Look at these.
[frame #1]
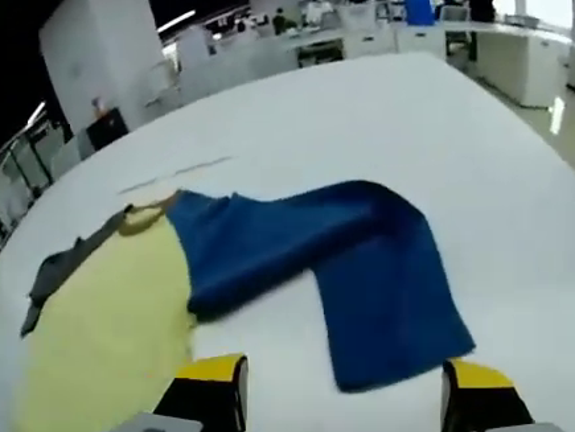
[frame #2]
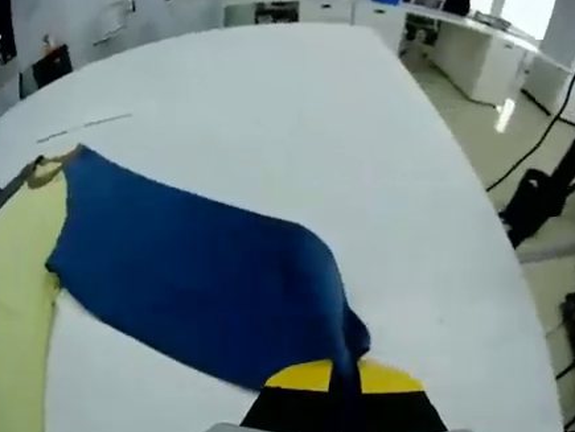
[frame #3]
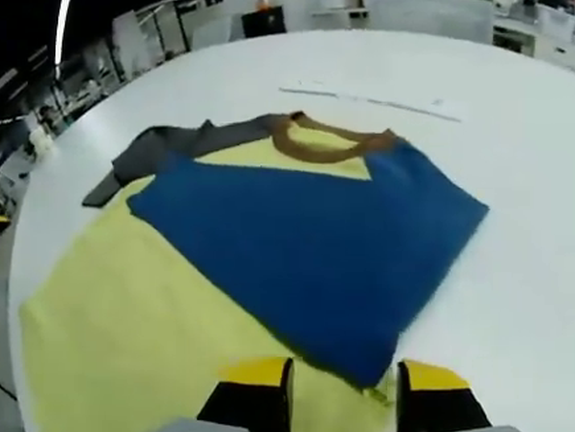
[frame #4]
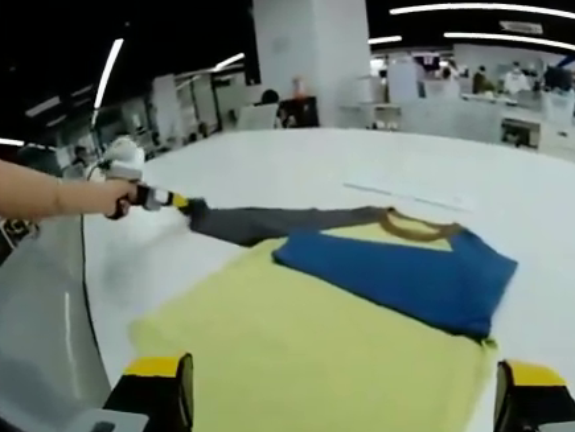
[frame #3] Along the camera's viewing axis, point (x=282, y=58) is 60.1 centimetres out.
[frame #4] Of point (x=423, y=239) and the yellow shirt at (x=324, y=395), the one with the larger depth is point (x=423, y=239).
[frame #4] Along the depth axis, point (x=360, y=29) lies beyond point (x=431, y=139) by 196.2 centimetres.
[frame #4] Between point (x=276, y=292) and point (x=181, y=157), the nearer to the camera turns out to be point (x=276, y=292).
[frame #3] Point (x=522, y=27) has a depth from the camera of 113.3 centimetres.
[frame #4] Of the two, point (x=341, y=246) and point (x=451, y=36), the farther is point (x=451, y=36).
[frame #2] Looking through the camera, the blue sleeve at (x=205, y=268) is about 18.5 centimetres away.
